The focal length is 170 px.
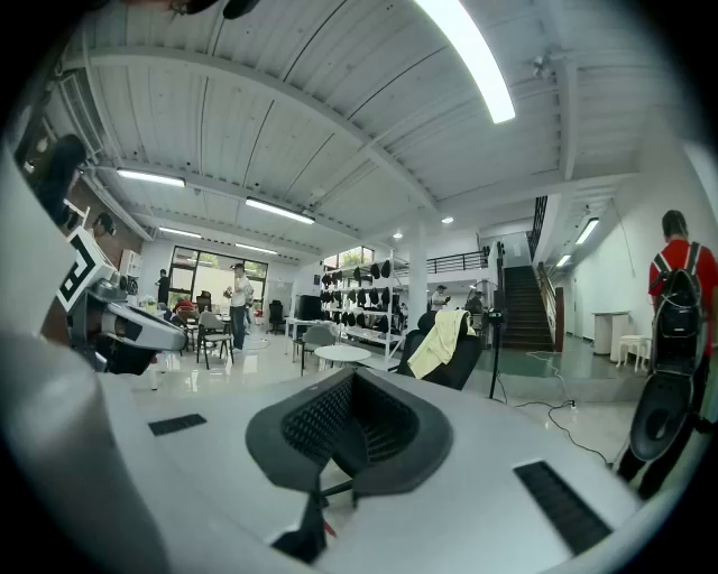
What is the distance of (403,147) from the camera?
1621 mm

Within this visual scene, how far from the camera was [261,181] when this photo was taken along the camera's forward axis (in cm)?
222.4

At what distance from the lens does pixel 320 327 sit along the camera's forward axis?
2.30 metres

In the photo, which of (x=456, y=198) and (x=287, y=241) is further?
(x=287, y=241)

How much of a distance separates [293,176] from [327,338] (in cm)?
244.1

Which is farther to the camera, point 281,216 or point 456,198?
point 281,216

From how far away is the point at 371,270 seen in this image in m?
2.78

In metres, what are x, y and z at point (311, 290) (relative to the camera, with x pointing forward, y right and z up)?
(5.421, -1.519, -0.206)

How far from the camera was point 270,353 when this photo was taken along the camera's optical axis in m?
3.11

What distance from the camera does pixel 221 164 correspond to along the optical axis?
1730 millimetres

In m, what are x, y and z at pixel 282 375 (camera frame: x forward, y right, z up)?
(2.218, -1.122, -1.344)

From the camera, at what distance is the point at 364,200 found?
9.077 ft

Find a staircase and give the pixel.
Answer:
(518, 301)

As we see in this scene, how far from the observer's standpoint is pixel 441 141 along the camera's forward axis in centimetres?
144.8

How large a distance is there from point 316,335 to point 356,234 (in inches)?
101.92

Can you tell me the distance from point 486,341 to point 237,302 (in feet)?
18.24

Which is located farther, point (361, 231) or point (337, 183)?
point (361, 231)

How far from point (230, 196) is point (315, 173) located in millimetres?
1527
